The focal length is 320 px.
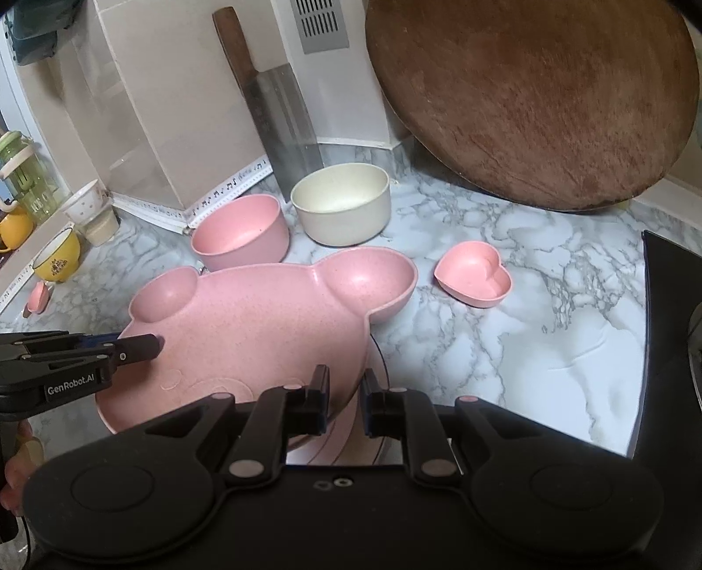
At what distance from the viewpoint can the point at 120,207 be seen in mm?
534

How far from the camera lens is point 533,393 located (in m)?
0.21

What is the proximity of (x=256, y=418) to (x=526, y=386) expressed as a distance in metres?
0.21

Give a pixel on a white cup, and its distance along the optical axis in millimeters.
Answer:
(88, 206), 501 millimeters

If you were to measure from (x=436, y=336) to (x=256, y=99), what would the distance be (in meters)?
0.36

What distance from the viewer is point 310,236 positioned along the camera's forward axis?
14.64 inches

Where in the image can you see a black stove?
(671, 351)

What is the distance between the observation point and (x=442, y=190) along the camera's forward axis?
40.9 cm

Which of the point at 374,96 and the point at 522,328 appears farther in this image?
the point at 374,96

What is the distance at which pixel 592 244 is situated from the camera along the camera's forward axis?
291 millimetres

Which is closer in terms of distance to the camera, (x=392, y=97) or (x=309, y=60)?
(x=392, y=97)

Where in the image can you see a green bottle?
[22, 176]

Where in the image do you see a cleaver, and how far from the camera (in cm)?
(281, 114), 39.7 cm

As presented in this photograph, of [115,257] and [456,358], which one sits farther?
[115,257]

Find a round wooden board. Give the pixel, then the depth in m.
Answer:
(531, 97), 0.249 m

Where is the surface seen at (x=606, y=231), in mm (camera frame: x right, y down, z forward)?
(321, -82, 299)

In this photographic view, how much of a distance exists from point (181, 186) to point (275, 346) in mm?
270

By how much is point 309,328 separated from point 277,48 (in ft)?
1.35

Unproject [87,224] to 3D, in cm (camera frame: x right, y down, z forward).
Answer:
(-54.4, -15.6, 52.2)

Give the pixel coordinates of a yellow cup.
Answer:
(57, 261)

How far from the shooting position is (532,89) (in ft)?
0.80

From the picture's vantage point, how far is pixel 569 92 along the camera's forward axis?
0.719 feet

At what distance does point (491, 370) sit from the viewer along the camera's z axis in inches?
9.05
